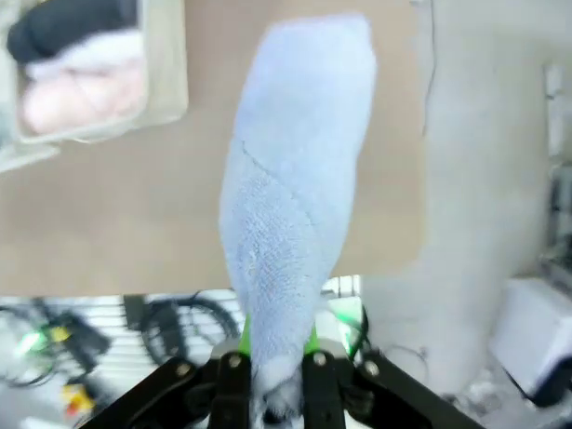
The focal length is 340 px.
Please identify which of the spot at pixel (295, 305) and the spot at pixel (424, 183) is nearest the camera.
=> spot at pixel (295, 305)
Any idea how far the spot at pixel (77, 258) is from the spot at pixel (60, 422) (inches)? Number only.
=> 30.6
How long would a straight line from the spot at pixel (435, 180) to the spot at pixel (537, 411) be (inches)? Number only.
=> 101.2
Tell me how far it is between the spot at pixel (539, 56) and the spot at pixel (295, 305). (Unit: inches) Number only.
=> 79.9
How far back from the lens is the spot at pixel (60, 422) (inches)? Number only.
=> 31.0
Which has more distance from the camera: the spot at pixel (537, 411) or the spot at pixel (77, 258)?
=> spot at pixel (537, 411)
